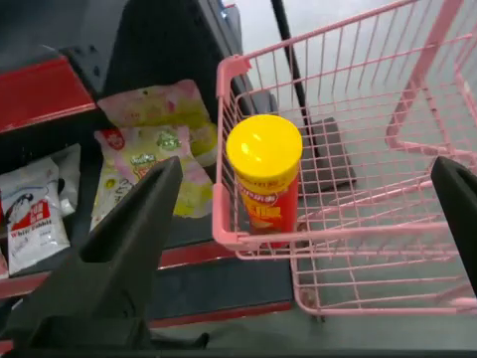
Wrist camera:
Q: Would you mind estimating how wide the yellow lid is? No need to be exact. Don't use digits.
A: Seven centimetres.
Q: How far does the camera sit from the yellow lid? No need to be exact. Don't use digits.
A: Twenty-nine centimetres.
